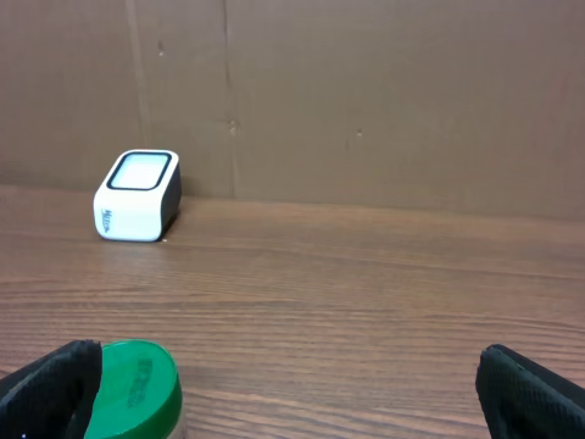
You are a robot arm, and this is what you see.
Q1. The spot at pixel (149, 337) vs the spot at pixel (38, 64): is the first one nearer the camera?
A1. yes

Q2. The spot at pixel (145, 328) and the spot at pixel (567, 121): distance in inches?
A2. approx. 23.3 in

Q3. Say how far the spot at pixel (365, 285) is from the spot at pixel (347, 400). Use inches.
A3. approx. 6.1 in

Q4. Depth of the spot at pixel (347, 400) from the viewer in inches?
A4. approx. 11.8 in

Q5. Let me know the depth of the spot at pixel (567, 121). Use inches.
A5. approx. 21.2 in

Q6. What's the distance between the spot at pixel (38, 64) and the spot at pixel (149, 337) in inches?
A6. approx. 19.4 in

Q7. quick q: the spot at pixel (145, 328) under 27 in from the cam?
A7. yes

